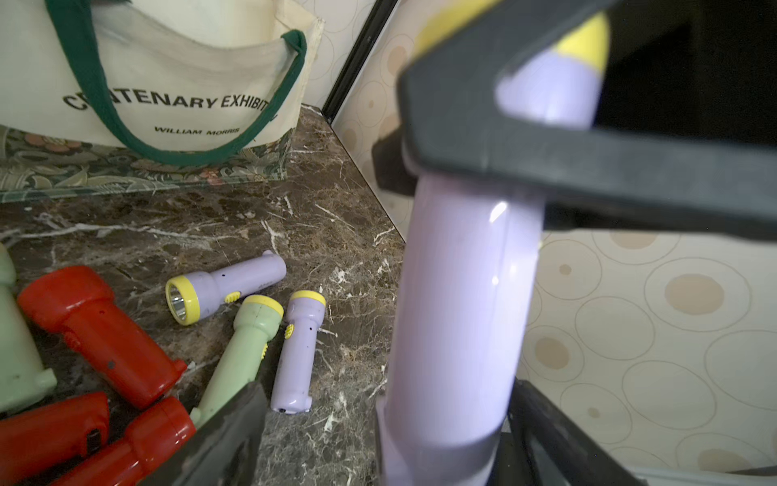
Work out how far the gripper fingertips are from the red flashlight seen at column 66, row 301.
27.0 cm
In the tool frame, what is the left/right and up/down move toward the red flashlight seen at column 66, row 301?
left 24.5 cm; down 4.3 cm
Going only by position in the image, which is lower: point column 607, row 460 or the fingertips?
point column 607, row 460
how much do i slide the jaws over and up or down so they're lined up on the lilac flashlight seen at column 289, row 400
left 9.3 cm; down 16.3 cm
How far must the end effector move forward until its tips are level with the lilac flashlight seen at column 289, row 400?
11.2 cm
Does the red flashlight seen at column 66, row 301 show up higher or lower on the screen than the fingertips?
higher
